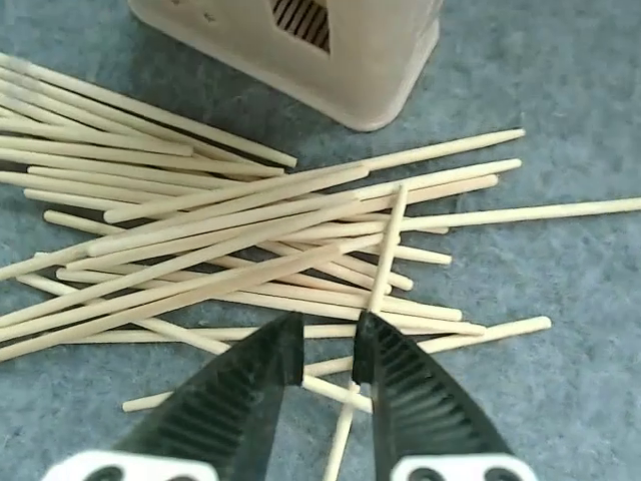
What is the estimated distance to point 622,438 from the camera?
0.654ft

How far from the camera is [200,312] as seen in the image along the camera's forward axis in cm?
20.6

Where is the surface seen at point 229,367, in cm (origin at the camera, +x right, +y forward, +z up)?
(-2.3, 10.3, -2.9)

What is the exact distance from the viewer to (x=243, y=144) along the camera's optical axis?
0.207m

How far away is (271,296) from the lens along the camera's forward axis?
200 millimetres

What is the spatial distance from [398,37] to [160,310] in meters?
0.142

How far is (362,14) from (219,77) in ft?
0.384

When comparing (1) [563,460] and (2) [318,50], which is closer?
(2) [318,50]

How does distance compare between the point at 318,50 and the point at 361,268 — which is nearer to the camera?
the point at 318,50

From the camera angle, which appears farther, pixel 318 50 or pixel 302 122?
pixel 302 122

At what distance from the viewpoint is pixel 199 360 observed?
0.204 metres

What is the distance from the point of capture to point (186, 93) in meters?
0.215

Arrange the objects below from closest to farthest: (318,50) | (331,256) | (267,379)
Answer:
(267,379)
(318,50)
(331,256)

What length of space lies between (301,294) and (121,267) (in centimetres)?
8.1

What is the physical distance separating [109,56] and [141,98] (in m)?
0.027

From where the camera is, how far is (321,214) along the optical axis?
192 millimetres

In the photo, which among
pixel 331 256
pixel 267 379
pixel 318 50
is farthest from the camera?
pixel 331 256

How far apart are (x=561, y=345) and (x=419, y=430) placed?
14.6 centimetres

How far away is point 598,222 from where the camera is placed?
0.207 meters

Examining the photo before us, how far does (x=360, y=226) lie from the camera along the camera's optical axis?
0.640ft

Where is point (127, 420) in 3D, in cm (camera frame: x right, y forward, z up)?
(-9.1, 20.3, -8.0)

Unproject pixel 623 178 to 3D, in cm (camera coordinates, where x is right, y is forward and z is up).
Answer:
(13.4, 20.9, 2.9)

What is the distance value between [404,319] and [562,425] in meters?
0.085
